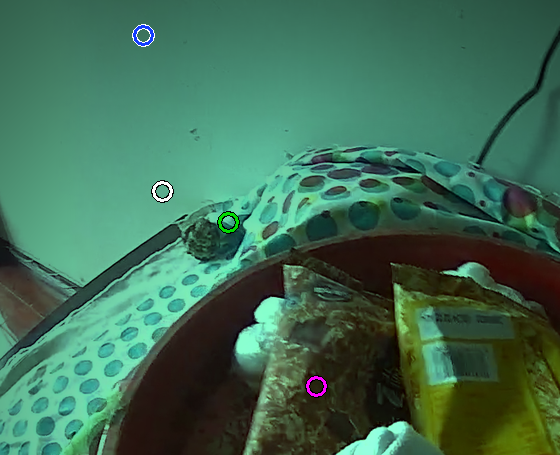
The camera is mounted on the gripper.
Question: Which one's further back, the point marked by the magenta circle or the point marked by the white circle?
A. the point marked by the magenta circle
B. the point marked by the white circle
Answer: B

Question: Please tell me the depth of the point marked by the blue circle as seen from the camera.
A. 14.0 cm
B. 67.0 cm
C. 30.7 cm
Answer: B

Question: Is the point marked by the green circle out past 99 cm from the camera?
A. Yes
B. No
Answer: B

